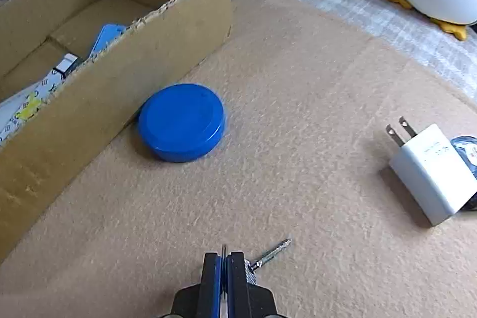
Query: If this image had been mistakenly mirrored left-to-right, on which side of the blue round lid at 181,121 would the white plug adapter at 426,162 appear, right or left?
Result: Left
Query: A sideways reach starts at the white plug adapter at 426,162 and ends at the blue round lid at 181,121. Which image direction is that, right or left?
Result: Left
